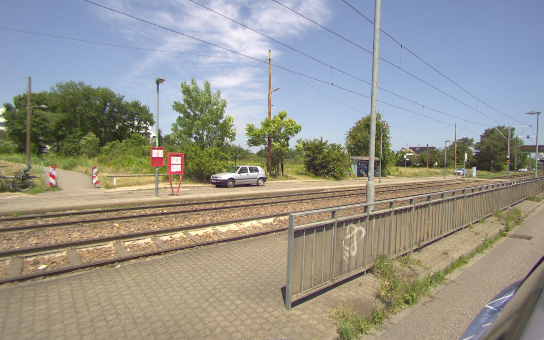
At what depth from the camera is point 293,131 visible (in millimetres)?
24772

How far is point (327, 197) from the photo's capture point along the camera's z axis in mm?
13155

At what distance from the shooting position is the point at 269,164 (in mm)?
25142

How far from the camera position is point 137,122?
62.4 m

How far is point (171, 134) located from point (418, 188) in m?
18.1

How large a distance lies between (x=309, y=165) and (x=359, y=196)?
1645 centimetres

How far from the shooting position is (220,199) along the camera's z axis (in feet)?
38.2

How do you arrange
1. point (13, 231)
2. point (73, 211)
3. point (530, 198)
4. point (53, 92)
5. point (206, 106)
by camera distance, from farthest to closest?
point (53, 92)
point (206, 106)
point (530, 198)
point (73, 211)
point (13, 231)

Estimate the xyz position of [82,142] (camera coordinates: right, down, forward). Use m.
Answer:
(-30.87, -3.92, 46.80)

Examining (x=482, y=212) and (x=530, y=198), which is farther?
(x=530, y=198)

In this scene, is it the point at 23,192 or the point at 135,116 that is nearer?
the point at 23,192

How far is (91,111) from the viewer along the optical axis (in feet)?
178

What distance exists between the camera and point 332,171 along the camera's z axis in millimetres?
28353

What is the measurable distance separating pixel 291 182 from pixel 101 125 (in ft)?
163

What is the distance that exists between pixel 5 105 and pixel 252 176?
8447 centimetres

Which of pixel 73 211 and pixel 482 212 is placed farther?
pixel 73 211

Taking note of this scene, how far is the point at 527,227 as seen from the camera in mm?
7294

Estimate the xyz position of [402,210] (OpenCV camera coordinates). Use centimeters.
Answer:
(409, 129, 856)

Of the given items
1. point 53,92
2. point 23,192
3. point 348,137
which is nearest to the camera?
point 23,192

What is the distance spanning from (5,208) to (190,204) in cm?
517

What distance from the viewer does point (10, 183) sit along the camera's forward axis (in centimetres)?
1395

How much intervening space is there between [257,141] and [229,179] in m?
9.43

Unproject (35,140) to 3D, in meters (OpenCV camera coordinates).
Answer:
(-61.45, -6.67, 74.37)
